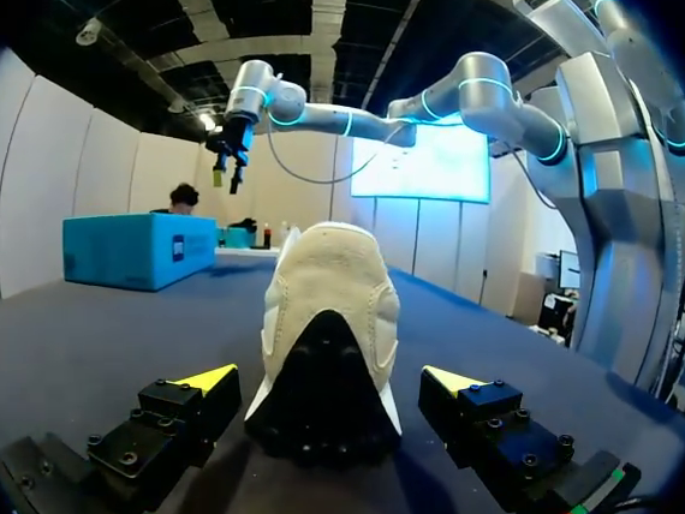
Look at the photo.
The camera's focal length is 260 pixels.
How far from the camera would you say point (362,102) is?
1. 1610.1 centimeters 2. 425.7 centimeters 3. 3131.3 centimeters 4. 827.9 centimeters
2
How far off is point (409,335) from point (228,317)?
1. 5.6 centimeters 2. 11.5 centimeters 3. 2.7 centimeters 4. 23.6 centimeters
4
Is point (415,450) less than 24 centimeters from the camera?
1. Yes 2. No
1
